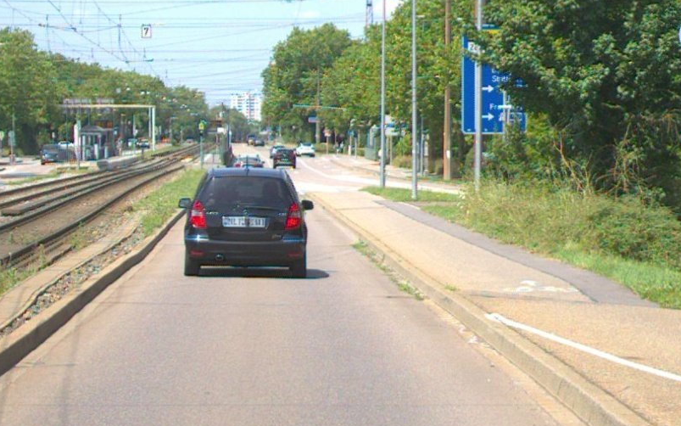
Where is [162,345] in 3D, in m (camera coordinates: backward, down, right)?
(-24.65, 1.12, -1.51)

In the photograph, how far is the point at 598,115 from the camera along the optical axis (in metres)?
50.4

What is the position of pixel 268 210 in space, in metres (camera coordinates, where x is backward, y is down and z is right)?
(-40.50, -0.02, -1.00)

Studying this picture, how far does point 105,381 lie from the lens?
20.5 meters

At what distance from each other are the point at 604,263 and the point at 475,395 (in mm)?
19752

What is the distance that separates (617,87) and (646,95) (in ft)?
3.07

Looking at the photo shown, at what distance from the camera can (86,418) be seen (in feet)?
58.2

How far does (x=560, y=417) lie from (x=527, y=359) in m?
5.03

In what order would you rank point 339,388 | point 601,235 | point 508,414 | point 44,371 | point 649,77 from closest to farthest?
point 508,414 → point 339,388 → point 44,371 → point 601,235 → point 649,77

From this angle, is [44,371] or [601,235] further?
[601,235]

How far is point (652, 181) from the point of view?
50.7m

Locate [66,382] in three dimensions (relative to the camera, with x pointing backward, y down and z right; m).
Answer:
(-20.51, 1.18, -1.93)

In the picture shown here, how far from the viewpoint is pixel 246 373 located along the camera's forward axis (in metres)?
21.4

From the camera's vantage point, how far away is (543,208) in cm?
5121

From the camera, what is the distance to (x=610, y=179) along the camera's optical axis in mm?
50254

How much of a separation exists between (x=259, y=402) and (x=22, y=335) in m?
5.07

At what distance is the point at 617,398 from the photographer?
17696 millimetres

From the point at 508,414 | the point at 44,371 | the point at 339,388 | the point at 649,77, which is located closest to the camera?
the point at 508,414

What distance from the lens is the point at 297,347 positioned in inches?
974

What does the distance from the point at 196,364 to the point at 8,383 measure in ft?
7.55

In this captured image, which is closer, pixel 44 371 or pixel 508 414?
pixel 508 414

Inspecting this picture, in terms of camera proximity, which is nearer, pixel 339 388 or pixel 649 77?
pixel 339 388

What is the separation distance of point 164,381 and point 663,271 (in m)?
16.0
